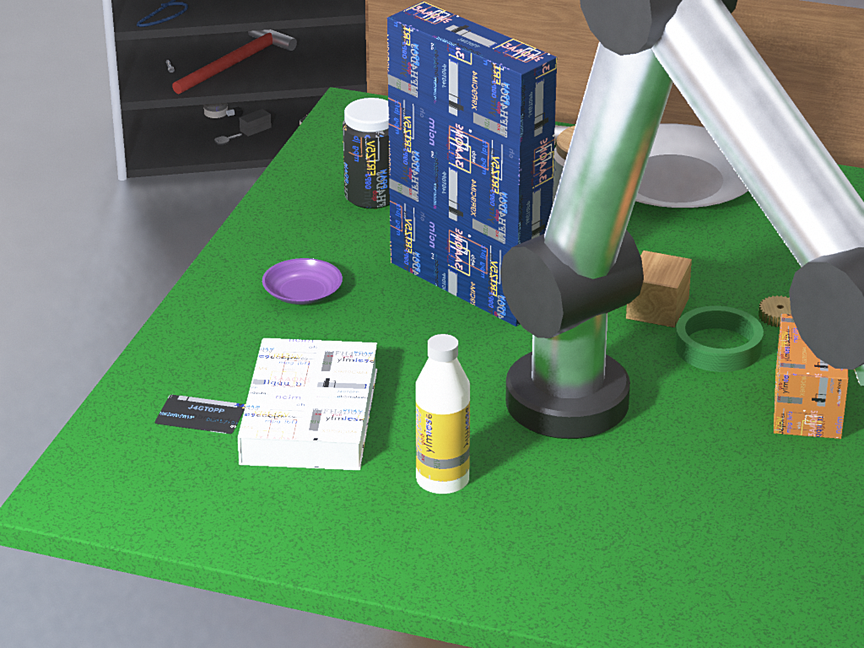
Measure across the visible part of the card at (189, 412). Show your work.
Actual span ≈ 8.5 cm
Endpoints: (162, 409), (239, 419)
Span in pixels = sqrt((239 - 162)^2 + (419 - 409)^2) = 78 px
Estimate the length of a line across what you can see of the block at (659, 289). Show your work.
Actual span ≈ 8.1 cm
Endpoints: (653, 323), (666, 255)
Span in pixels = sqrt((666 - 653)^2 + (323 - 255)^2) = 69 px
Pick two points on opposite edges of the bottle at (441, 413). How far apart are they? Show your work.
Actual span ≈ 5.3 cm
Endpoints: (416, 413), (469, 413)
Span in pixels = 469 - 416 = 53 px
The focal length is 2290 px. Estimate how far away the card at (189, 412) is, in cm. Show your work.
Distance from the camera = focal length * actual span / span in pixels = 2290 * 8.5 / 78 = 249.6 cm
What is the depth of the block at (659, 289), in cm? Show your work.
Distance from the camera = focal length * actual span / span in pixels = 2290 * 8.1 / 69 = 268.8 cm
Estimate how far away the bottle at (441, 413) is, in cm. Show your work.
Distance from the camera = focal length * actual span / span in pixels = 2290 * 5.3 / 53 = 229.0 cm
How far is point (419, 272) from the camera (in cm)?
264.1
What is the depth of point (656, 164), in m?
2.857
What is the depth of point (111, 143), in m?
4.725
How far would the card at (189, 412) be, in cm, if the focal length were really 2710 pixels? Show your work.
Distance from the camera = focal length * actual span / span in pixels = 2710 * 8.5 / 78 = 295.3 cm
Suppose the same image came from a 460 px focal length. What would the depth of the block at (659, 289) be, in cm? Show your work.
Distance from the camera = focal length * actual span / span in pixels = 460 * 8.1 / 69 = 54.0 cm
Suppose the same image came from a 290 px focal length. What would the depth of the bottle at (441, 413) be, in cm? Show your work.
Distance from the camera = focal length * actual span / span in pixels = 290 * 5.3 / 53 = 29.0 cm
